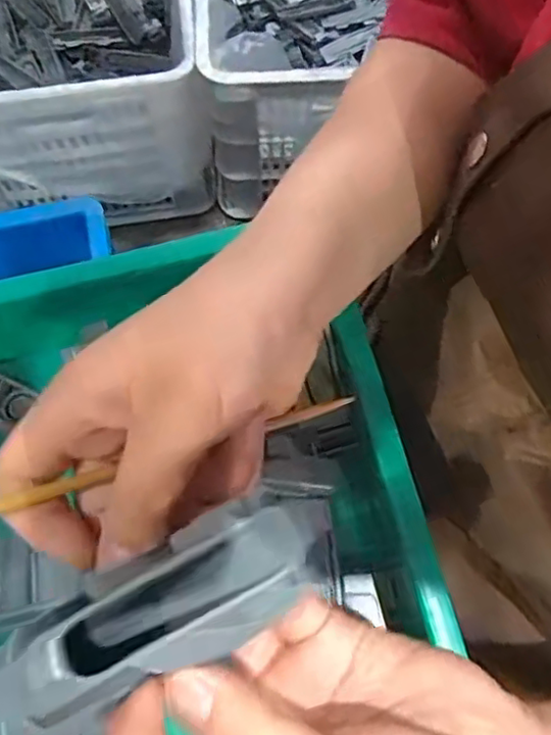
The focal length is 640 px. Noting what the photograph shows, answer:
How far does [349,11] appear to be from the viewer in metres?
0.92

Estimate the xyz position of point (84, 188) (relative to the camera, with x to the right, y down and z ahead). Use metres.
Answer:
(-0.263, -0.248, 0.850)

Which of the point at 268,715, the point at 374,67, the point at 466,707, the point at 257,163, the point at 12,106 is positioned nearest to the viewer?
the point at 268,715

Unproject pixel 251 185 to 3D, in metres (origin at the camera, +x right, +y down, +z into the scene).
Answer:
(-0.035, -0.270, 0.911)

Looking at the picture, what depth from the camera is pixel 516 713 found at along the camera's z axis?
212 millimetres

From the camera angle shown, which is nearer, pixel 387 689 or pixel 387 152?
pixel 387 689

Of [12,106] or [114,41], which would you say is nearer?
[12,106]

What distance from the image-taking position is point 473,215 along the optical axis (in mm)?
251

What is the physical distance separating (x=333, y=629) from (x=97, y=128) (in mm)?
682

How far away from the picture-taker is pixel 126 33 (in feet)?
2.99

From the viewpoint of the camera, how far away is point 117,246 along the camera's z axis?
95.7 cm

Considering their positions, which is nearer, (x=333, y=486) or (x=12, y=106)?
(x=333, y=486)

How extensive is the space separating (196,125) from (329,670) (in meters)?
0.70

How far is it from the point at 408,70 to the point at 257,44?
573 millimetres

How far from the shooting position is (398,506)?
311 millimetres

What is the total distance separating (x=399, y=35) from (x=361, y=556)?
0.28m

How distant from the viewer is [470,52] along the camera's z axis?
0.29 m

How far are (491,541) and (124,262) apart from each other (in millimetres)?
242

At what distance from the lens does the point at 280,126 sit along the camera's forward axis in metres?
0.77

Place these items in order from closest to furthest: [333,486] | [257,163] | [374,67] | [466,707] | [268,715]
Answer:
[268,715] → [466,707] → [374,67] → [333,486] → [257,163]

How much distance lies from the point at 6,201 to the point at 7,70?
197 mm

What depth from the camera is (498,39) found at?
277 millimetres

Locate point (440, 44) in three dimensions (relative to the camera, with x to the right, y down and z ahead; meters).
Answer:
(0.081, -0.159, 0.295)
